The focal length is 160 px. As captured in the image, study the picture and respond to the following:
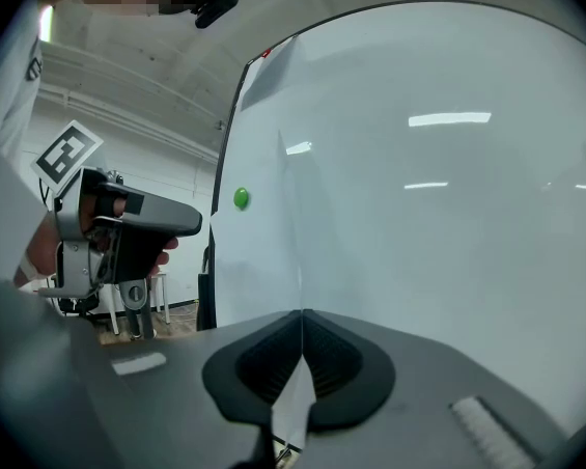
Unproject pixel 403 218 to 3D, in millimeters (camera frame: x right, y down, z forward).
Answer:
(92, -13, 112)

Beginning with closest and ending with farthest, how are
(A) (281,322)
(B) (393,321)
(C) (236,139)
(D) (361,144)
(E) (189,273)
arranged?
(A) (281,322) < (B) (393,321) < (D) (361,144) < (C) (236,139) < (E) (189,273)

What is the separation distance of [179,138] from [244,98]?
2.676 metres

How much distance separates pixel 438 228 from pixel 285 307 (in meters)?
0.171

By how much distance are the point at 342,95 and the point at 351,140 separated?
0.239 feet

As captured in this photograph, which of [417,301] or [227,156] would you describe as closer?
[417,301]

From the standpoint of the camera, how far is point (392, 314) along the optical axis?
0.361 ft

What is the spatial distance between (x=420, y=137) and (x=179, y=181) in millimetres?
3286

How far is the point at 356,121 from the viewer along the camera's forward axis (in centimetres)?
13.9

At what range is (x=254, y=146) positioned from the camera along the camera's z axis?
0.749ft

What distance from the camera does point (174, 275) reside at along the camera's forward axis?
2249 mm

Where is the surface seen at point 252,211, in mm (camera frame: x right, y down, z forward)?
(-57, -33, 216)

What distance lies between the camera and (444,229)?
9.3 cm

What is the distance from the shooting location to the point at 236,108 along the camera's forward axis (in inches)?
11.19

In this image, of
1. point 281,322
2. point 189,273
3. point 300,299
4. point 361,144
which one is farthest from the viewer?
point 189,273

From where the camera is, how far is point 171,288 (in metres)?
2.175

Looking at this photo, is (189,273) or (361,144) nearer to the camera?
(361,144)

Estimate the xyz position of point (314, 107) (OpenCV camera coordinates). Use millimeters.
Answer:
(26, -167, 170)

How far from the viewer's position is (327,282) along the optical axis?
0.147 meters

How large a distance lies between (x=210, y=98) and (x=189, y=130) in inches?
27.87

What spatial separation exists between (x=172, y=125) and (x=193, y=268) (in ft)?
7.985

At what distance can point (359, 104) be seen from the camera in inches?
5.40
